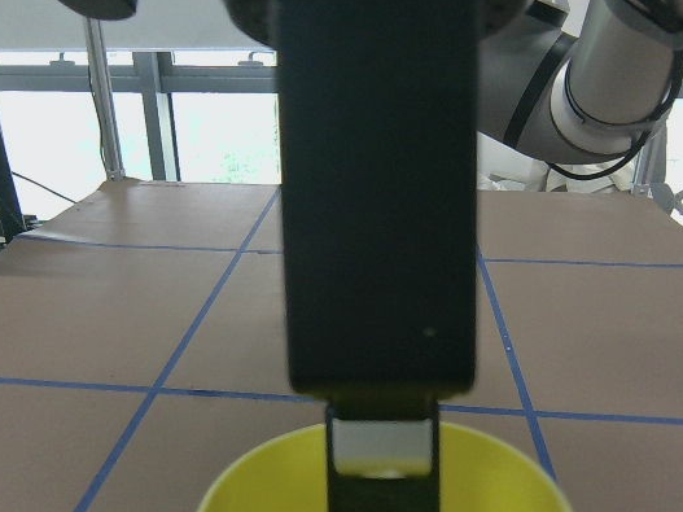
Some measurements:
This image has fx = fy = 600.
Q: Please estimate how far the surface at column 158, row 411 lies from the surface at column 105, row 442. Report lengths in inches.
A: about 2.4 inches
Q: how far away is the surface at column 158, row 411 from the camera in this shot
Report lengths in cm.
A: about 61.4 centimetres
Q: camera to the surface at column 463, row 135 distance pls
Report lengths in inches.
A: about 3.6 inches
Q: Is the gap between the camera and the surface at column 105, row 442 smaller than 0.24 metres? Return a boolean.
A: false
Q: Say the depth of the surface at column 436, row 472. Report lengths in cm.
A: about 11.4 centimetres
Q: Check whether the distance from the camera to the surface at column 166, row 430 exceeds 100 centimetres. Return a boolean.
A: false
